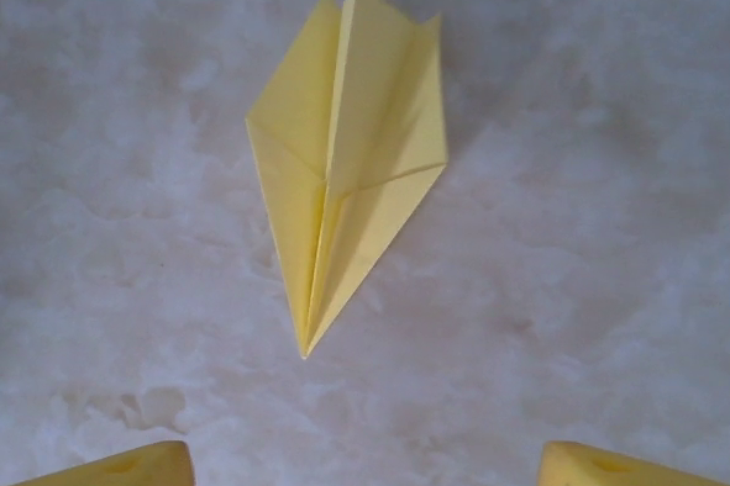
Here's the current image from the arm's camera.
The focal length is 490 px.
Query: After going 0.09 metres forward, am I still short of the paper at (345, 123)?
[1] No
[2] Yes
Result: [2]
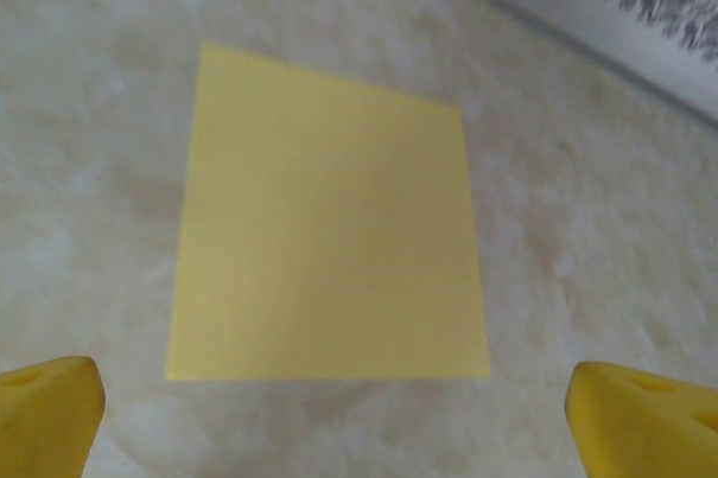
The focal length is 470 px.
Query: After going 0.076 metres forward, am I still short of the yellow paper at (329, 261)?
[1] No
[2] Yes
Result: [2]
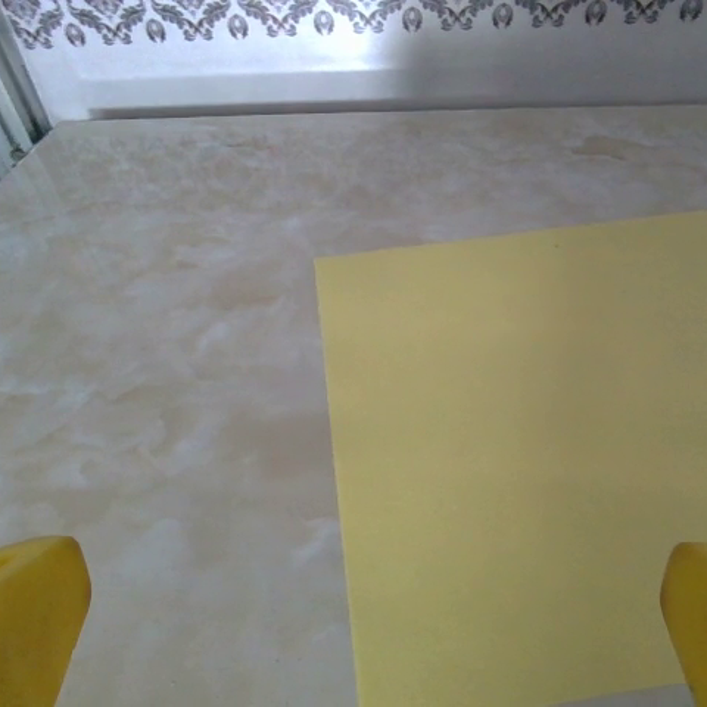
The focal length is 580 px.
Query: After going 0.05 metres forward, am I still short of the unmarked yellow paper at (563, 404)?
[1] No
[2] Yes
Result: [2]
